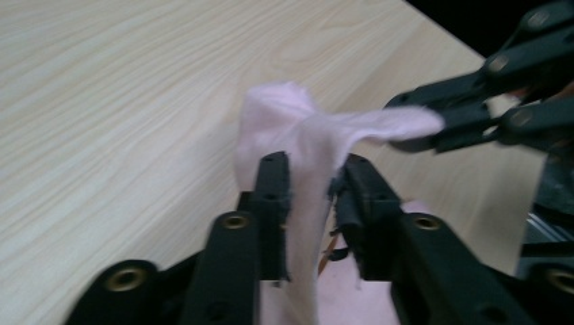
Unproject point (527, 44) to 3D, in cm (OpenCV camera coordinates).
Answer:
(9.8, -4.9, 11.9)

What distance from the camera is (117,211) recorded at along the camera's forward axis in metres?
0.174

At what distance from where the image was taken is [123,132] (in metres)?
0.198

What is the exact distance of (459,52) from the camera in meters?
0.351

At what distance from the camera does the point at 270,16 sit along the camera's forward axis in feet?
0.953

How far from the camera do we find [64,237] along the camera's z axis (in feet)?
0.528

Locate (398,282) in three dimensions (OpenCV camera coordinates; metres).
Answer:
(0.027, 0.029, 0.072)

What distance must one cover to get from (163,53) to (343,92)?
0.512 ft

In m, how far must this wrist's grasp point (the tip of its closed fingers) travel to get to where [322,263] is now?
0.096

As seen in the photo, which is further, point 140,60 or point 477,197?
point 477,197

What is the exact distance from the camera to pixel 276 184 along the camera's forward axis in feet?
0.267

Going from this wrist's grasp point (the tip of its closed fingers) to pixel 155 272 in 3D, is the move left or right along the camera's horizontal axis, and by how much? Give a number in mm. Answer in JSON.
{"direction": "left", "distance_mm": 37}

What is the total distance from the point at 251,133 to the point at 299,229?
0.209 feet

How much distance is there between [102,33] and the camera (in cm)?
23.0

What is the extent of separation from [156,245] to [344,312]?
11.9 cm

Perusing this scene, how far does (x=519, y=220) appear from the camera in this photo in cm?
25.2

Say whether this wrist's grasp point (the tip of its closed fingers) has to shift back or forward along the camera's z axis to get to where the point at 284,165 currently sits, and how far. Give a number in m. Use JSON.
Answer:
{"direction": "back", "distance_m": 0.020}

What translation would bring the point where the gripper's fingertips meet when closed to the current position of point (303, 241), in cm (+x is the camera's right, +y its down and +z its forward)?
(-0.4, 1.9, -1.5)

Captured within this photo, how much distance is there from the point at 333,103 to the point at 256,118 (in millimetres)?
130

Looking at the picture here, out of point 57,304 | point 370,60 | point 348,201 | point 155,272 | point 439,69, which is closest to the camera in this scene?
point 155,272

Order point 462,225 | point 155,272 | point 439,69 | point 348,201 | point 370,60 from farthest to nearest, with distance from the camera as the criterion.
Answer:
1. point 439,69
2. point 370,60
3. point 462,225
4. point 348,201
5. point 155,272

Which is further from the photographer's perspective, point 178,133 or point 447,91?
point 178,133

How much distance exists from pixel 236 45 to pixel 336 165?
207mm

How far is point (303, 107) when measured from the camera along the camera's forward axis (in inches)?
5.55

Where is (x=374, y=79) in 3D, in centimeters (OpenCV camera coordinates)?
(8.5, -8.2, 28.8)

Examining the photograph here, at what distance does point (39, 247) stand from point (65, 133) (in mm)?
72

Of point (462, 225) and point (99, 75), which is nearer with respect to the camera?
point (99, 75)
